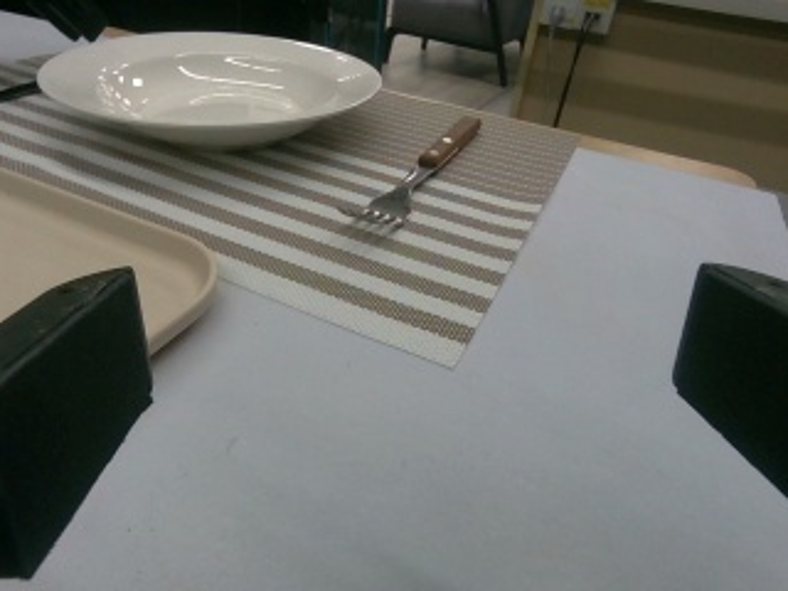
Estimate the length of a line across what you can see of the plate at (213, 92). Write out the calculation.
Physical size ≈ 19.2 cm
Edges: (43, 91), (377, 91)
Apparent size = 377 - 43 = 334 px
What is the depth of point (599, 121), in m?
1.451
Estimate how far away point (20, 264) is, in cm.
21.9
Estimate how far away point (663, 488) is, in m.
0.158
